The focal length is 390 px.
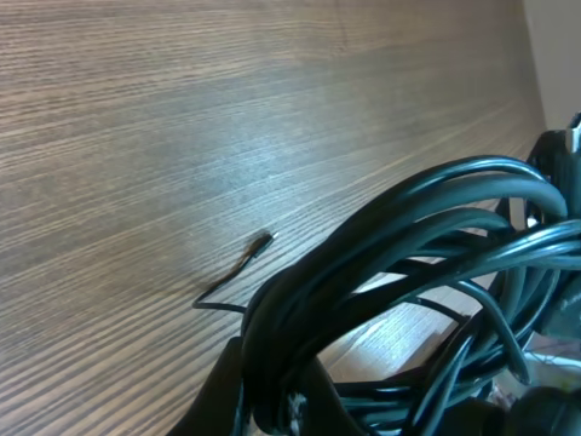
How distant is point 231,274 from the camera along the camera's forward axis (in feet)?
0.969

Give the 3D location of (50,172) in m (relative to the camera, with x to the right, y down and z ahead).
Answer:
(-0.140, -0.027, 0.221)

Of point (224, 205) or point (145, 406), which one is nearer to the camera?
point (145, 406)

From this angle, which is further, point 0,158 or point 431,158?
point 431,158

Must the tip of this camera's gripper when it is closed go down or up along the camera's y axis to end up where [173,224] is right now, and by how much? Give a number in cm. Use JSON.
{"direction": "up", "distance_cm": 2.9}

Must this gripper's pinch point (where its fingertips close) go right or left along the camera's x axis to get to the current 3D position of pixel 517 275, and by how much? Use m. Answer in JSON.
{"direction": "right", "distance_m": 0.073}

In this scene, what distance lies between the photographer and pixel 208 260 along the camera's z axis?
283mm

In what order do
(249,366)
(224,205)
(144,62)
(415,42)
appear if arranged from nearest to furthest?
(249,366) < (144,62) < (224,205) < (415,42)

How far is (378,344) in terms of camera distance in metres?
0.398

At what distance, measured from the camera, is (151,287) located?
0.256 metres

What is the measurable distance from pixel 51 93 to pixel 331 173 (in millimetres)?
230

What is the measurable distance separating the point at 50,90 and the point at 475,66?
52.7cm

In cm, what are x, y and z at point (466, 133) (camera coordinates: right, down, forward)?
(23.1, -11.0, 52.5)

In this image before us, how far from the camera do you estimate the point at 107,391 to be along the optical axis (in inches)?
9.29

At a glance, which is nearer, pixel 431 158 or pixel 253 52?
pixel 253 52

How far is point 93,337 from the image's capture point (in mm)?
232

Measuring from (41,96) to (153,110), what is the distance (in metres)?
0.066

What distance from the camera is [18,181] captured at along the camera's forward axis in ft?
0.692

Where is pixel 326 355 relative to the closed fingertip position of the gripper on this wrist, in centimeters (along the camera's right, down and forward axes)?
(3.7, 8.9, 25.8)

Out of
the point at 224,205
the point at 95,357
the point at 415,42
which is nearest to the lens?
the point at 95,357

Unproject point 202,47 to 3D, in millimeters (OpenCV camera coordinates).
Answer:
(-65, -126, 287)

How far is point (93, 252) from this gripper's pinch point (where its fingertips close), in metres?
0.181

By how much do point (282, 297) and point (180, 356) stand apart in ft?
0.689

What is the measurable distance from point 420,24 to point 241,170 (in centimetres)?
31.6

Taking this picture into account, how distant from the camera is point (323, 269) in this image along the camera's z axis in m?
0.088

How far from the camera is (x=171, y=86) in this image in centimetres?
27.0

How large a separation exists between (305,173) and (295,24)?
13.2cm
